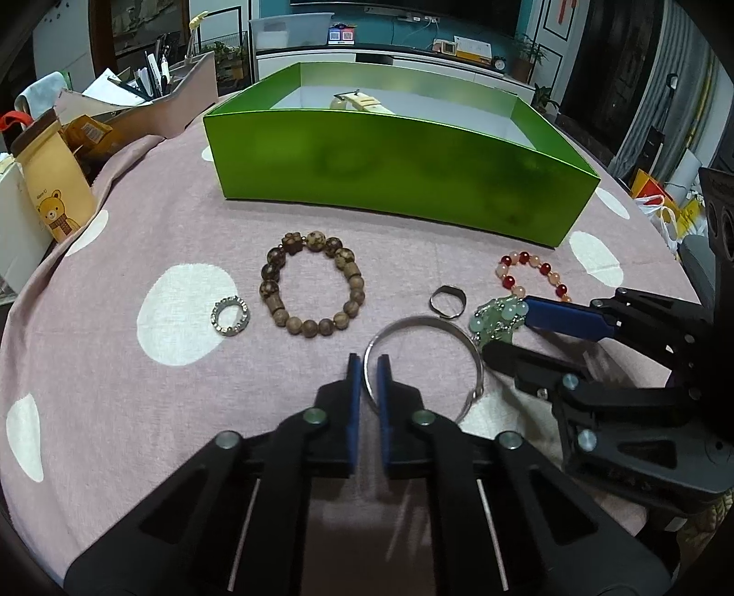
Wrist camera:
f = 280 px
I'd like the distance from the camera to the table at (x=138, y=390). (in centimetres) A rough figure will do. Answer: 11 centimetres.
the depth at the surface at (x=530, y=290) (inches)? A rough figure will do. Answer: 7 inches.
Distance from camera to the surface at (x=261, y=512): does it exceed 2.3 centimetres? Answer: Yep.
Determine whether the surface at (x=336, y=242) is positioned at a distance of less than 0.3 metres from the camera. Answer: Yep.
